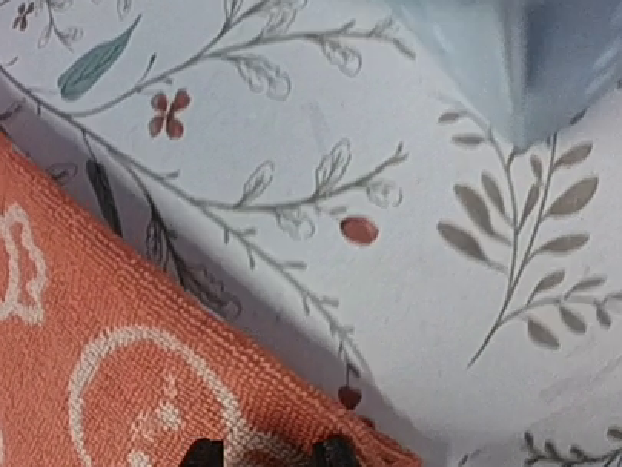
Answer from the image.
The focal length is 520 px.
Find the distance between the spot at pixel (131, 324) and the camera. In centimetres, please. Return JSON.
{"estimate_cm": 11.1}
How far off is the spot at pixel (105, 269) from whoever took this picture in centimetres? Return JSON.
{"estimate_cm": 11.5}
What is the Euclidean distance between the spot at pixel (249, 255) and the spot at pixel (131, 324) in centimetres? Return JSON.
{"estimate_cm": 3.1}
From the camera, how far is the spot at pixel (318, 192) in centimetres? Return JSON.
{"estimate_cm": 10.9}
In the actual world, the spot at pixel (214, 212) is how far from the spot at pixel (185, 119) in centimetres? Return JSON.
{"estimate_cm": 2.6}
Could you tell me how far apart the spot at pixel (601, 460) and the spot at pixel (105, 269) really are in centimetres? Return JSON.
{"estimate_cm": 11.4}
